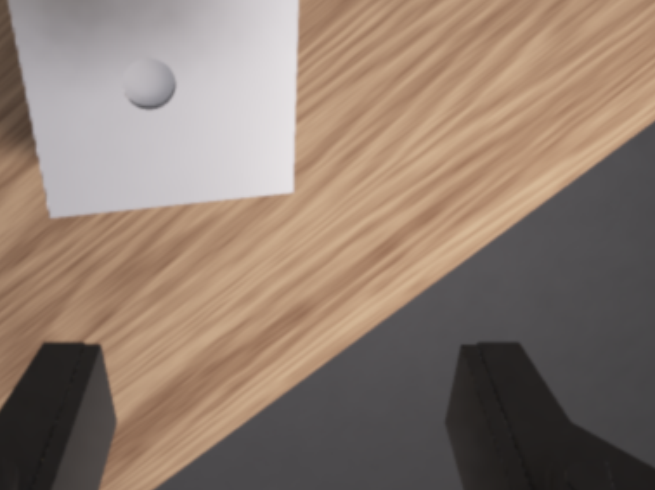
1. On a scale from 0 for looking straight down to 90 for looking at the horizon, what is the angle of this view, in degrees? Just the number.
37
